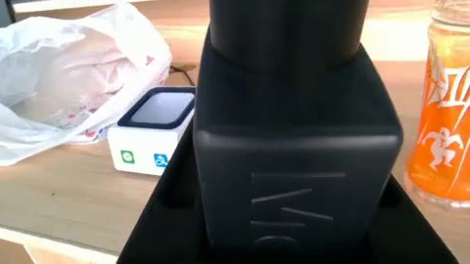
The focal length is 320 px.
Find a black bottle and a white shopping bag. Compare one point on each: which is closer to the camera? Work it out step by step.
Black bottle: pixel (300, 137), depth ≈ 5.5 cm
White shopping bag: pixel (58, 74), depth ≈ 64.6 cm
Depths: 5.5 < 64.6
Answer: black bottle
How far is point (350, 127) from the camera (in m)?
0.055
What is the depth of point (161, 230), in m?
0.073
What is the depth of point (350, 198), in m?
0.063
